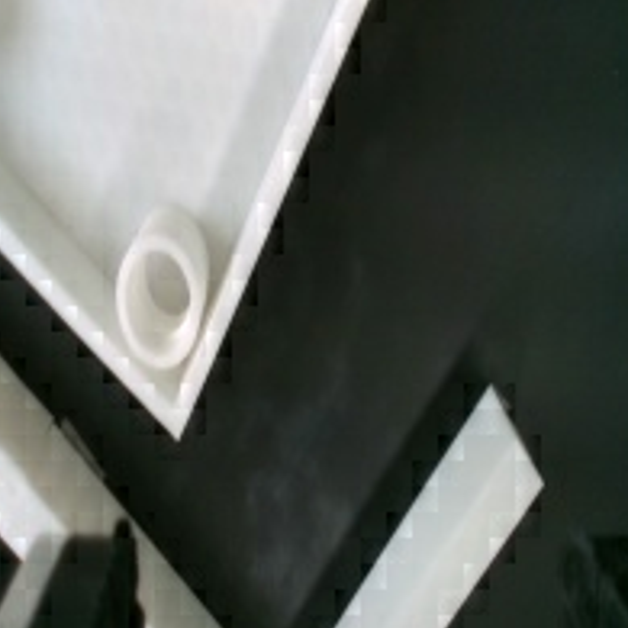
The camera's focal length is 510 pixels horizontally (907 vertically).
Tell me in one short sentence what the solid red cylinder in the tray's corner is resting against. The cylinder in the tray's corner is white and hollow, not solid red, and it sits by the tray's raised edges.
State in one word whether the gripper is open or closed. Open
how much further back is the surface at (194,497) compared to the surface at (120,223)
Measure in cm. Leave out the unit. 3.4
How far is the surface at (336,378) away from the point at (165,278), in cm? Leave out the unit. 8.3
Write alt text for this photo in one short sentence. A white tray with a short hollow cylinder in its corner rests on a dark surface near other white pieces.
